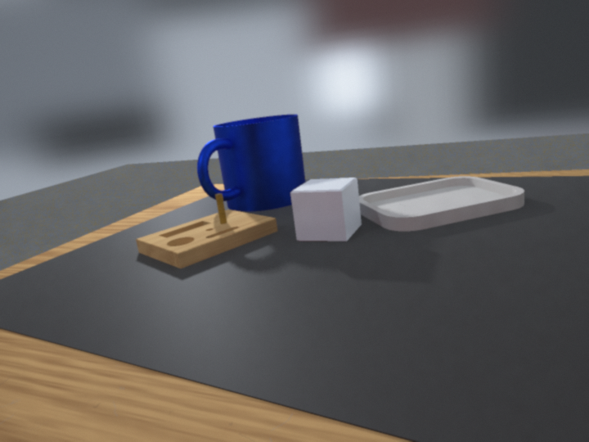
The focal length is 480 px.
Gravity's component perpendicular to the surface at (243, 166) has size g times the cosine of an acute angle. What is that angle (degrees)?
89°.
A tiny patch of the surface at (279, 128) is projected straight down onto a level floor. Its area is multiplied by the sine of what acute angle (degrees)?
0°.
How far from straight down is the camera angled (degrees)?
74°.
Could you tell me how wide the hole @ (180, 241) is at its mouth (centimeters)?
2.0cm.
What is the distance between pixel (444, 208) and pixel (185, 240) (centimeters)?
19.2cm.
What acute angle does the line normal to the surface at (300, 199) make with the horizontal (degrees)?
0°.
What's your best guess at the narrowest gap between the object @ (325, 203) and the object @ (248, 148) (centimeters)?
7.7cm.
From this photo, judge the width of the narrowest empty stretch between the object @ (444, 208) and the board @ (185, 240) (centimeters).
7.1cm.
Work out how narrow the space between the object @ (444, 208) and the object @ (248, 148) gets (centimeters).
7.1cm.
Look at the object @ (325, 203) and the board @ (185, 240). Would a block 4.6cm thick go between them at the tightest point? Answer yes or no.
No.
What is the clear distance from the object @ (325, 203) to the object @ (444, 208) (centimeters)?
1.2cm.
